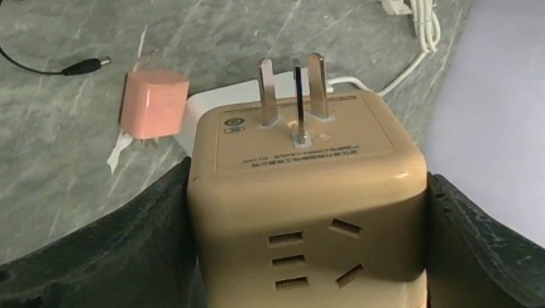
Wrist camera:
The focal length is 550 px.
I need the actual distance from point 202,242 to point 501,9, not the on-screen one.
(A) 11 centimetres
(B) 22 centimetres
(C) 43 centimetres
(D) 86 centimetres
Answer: (D) 86 centimetres
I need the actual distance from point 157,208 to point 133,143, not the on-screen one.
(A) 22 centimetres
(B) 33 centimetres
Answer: (B) 33 centimetres
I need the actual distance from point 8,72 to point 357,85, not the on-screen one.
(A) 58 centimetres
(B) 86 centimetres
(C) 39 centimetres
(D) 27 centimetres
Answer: (C) 39 centimetres
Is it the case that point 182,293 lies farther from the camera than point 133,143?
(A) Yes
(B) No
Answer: (B) No
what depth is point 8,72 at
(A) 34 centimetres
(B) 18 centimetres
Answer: (A) 34 centimetres
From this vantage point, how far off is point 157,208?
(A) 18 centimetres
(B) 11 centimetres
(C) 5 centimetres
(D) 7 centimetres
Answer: (B) 11 centimetres
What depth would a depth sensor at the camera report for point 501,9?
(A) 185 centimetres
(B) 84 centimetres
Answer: (B) 84 centimetres
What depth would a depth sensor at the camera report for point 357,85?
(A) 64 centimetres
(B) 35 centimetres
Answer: (A) 64 centimetres
